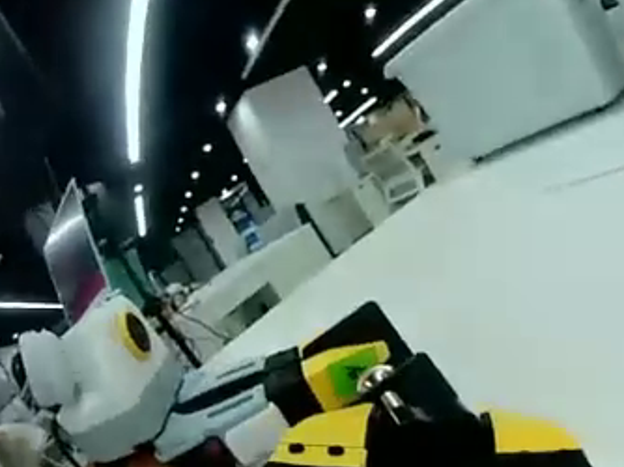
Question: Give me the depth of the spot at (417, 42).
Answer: Around 665 mm.

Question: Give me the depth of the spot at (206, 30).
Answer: Around 3381 mm.

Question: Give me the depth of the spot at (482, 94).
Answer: Around 641 mm.

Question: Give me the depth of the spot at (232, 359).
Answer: Around 517 mm.

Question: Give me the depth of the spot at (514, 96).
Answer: Around 594 mm.

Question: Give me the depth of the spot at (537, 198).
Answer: Around 334 mm.

